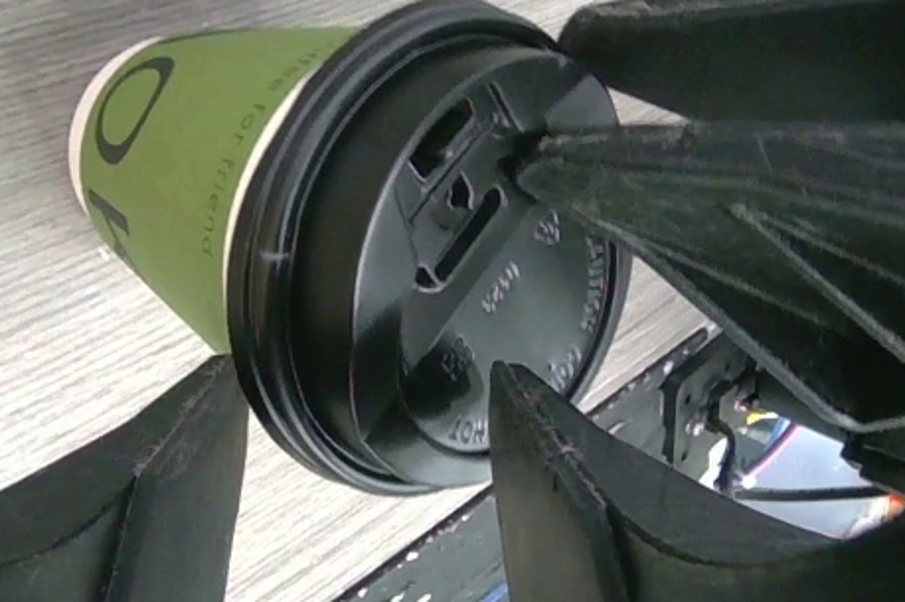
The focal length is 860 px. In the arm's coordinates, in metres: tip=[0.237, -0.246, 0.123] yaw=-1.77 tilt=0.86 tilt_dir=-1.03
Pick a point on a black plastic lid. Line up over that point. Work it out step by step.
Black plastic lid: pixel (411, 277)
Where the gripper would land: (364, 373)
Error right in the image ≈ 0.000 m
Error up in the image ≈ 0.020 m
Image right, in the arm's axes = (cos(yaw), sin(yaw)) = (cos(-1.77), sin(-1.77)) = (-0.198, -0.980)
Image up, in the arm's axes = (-sin(yaw), cos(yaw)) = (0.980, -0.198)
Move = error right · image right + error up · image up = 0.000 · (-0.198, -0.980) + 0.020 · (0.980, -0.198) = (0.020, -0.004) m
New position = tip + move = (0.237, -0.246) + (0.020, -0.004) = (0.257, -0.250) m
Length of the move = √(0.020² + (-0.004)²) = 0.02040 m
Lined up already (within 0.02 m)? 0.02040 ≥ 0.02, so no
